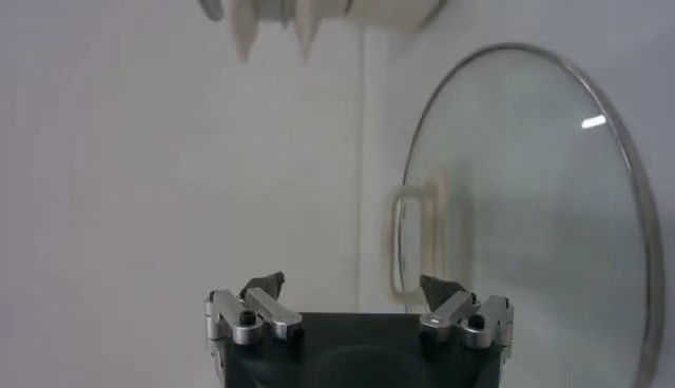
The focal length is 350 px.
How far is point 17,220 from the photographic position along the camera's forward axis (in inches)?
21.41

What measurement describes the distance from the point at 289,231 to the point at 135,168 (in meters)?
0.28

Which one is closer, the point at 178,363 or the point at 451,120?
the point at 451,120

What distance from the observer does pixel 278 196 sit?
606 mm

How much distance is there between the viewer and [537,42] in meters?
0.21

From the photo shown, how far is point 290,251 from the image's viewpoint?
60.7 cm

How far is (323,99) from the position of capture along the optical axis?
0.62 m

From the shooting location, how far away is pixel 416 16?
0.29 meters

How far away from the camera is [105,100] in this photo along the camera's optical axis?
0.57m

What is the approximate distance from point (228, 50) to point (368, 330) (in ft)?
1.90

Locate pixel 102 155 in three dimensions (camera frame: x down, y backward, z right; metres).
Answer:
(-0.066, -0.564, -0.388)

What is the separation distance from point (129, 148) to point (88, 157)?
65 millimetres

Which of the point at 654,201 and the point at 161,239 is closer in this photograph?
the point at 654,201

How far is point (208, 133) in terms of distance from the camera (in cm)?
59.0

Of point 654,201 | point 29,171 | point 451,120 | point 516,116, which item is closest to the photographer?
point 654,201

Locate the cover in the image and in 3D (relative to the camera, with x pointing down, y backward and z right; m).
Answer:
[526, 212], at (0.010, -0.211, 0.115)

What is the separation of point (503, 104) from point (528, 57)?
0.104ft

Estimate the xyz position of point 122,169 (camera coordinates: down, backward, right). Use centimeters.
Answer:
(-4.4, -56.8, -35.7)
